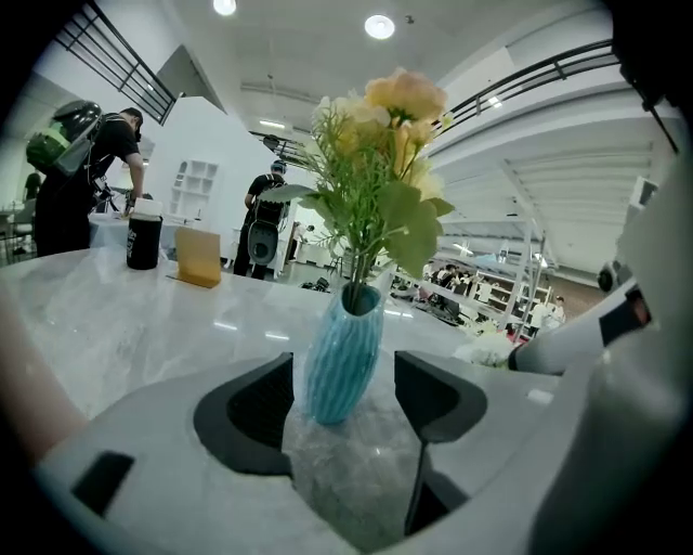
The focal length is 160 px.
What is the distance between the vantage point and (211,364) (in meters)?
0.131

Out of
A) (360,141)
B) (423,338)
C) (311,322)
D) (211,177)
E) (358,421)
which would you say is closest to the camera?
(360,141)

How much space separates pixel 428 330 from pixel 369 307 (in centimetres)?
39.8

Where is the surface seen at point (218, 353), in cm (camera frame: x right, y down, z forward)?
(-14.9, 9.4, 15.0)

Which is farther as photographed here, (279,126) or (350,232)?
(279,126)

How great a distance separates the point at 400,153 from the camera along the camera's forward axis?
0.325 ft

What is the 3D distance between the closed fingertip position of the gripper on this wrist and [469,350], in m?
0.139

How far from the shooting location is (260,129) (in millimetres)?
5428

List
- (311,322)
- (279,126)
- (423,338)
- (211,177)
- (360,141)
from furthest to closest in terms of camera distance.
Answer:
(279,126), (211,177), (423,338), (311,322), (360,141)

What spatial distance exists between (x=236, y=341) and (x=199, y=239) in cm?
25.4

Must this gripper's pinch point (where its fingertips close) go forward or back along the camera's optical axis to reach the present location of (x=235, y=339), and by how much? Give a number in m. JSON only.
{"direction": "forward", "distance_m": 0.075}

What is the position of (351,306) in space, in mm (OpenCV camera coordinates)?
(3, 24, 117)

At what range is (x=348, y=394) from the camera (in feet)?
0.342

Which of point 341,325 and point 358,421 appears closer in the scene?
point 341,325

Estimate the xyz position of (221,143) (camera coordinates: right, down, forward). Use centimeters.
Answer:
(-251.5, -260.4, 228.4)

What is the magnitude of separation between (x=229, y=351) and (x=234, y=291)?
0.671ft

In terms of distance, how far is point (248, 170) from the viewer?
267.0cm

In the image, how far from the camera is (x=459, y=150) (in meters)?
1.521

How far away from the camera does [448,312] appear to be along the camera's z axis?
6.715ft

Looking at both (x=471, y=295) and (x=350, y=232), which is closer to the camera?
(x=350, y=232)

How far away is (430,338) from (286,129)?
356.86 inches

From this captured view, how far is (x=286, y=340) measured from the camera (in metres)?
0.222

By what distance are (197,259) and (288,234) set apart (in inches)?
123.66

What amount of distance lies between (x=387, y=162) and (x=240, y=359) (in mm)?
239

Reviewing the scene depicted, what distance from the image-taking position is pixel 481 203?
8.779 feet

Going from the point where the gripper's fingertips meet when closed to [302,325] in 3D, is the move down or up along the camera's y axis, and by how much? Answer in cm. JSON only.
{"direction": "down", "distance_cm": 4.0}

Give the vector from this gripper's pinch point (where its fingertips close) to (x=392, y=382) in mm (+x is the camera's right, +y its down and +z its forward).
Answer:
(53, 92, 81)
